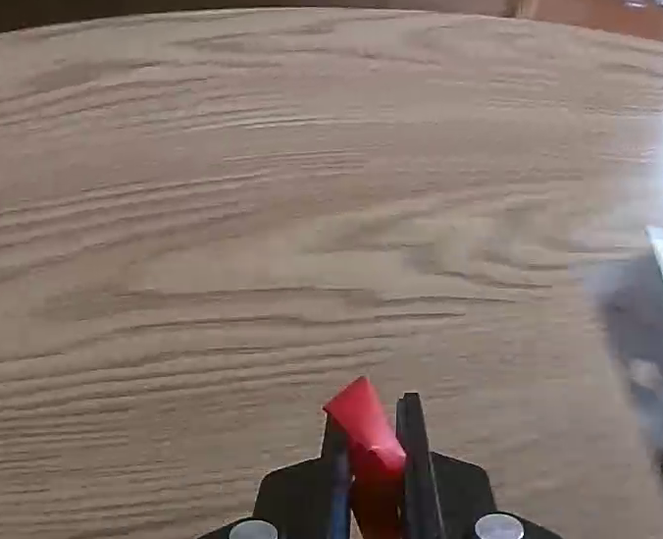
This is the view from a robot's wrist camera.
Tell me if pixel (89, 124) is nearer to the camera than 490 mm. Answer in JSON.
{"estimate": true}
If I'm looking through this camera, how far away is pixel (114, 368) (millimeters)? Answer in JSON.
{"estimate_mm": 211}
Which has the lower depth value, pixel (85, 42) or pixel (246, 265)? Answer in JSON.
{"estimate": "pixel (246, 265)"}
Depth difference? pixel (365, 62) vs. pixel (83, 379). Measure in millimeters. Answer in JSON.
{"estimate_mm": 138}
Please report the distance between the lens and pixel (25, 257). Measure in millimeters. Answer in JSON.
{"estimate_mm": 230}
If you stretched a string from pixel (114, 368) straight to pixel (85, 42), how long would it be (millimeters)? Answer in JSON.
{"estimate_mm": 209}
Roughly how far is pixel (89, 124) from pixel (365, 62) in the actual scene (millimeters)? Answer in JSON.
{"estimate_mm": 164}
